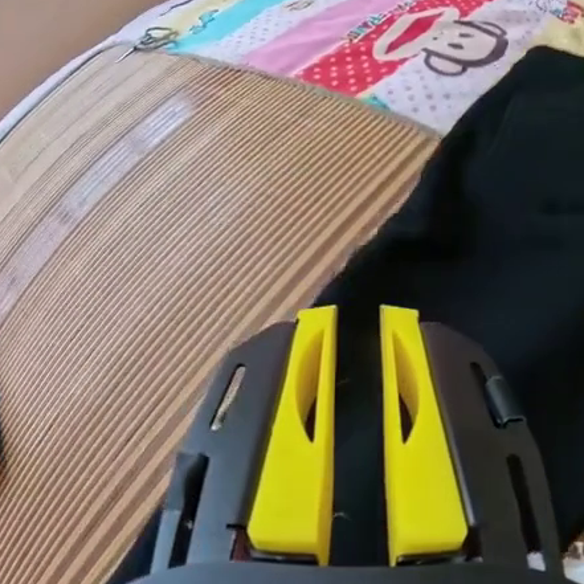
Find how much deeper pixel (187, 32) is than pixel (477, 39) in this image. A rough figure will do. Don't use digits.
Sixteen centimetres.
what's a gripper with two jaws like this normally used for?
it's used for grabbing, holding and moving objects.
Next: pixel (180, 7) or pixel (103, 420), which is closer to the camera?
Pixel (103, 420).
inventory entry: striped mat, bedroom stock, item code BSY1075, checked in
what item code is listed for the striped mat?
BSY1075
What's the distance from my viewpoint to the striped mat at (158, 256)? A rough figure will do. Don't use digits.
Thirty centimetres.
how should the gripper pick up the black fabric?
pinch a loose fold and lift gently
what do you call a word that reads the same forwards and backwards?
a palindrome
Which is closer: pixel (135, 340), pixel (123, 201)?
Pixel (135, 340).
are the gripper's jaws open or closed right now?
they're open, with a gap between them.
